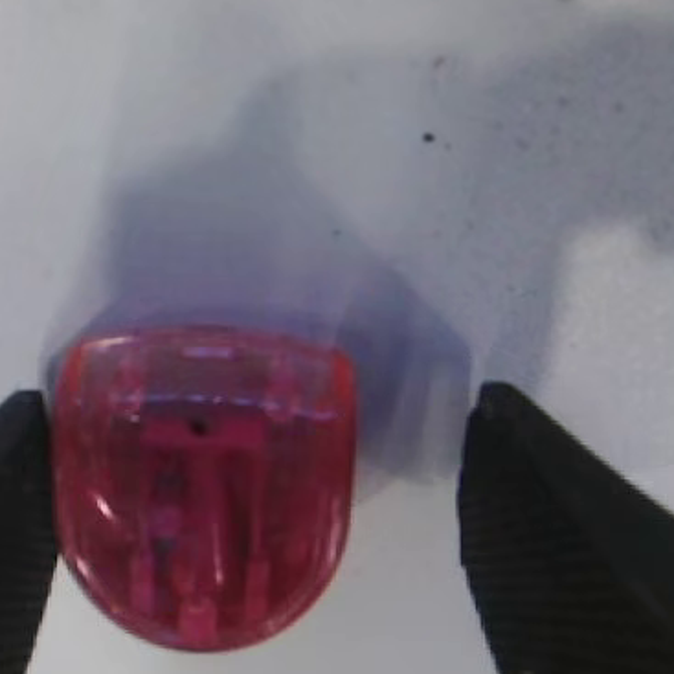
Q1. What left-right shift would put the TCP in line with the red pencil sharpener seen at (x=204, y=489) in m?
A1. 0.006 left

